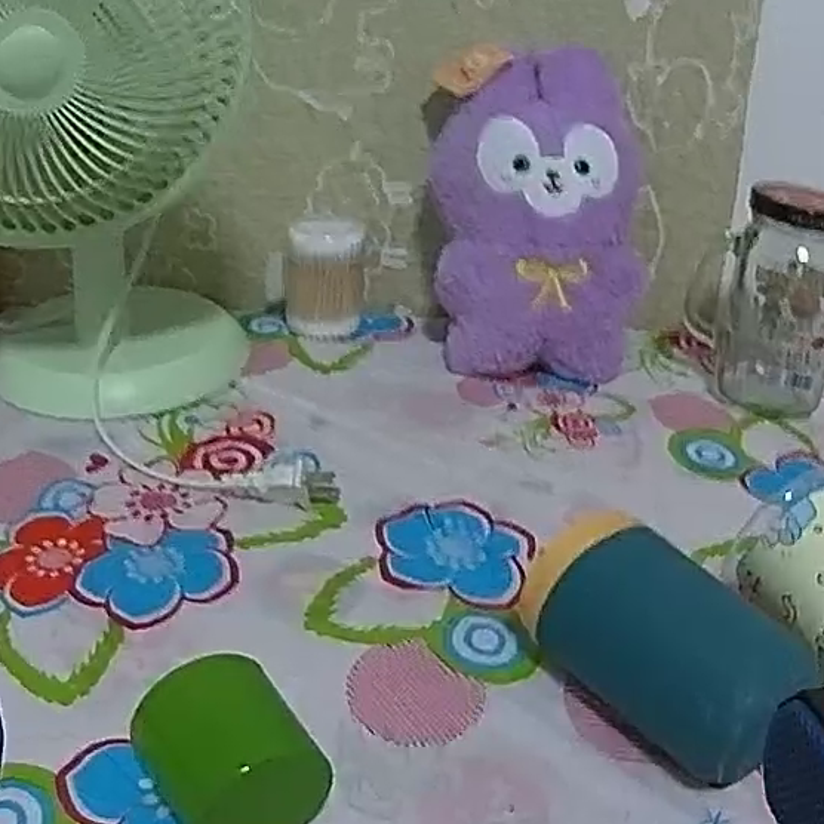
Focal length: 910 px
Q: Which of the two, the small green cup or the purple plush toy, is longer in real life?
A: the purple plush toy
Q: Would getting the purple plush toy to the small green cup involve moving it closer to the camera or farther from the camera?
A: closer
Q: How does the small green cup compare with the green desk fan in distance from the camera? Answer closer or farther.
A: closer
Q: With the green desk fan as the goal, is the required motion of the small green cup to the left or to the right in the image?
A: left
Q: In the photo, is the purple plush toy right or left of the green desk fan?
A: right
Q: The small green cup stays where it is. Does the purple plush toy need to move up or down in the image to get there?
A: down
